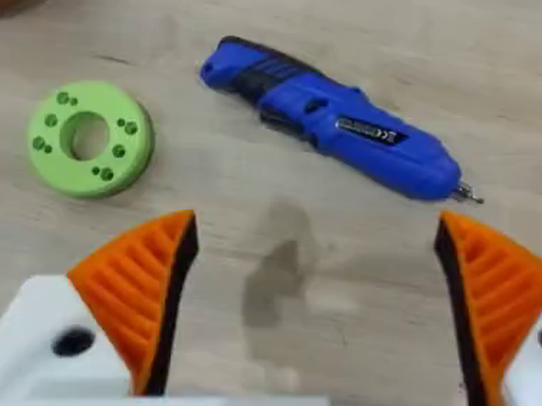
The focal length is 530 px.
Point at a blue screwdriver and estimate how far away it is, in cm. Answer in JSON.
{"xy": [331, 121], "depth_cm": 35.5}
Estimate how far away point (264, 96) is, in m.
0.361
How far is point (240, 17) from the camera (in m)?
0.399
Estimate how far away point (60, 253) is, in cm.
40.3
